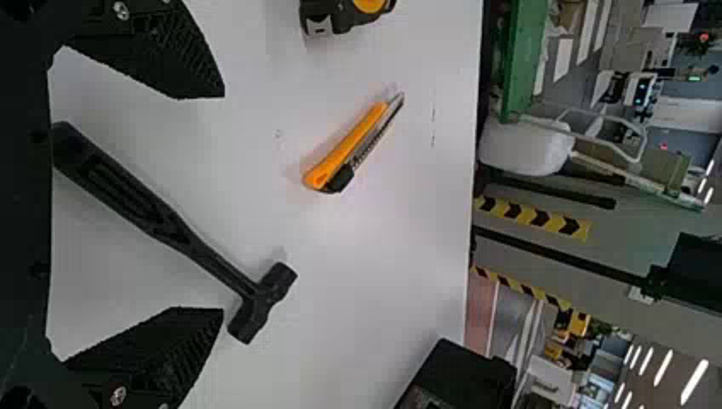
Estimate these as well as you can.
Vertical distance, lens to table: 24.2 centimeters
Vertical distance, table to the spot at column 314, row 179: 1.7 centimeters
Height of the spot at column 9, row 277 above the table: 11.6 centimeters
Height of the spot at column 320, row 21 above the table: 2.4 centimeters
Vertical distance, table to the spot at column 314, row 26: 1.9 centimeters
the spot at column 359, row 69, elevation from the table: 0.0 centimeters
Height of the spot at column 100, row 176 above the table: 1.5 centimeters
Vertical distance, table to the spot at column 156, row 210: 1.6 centimeters
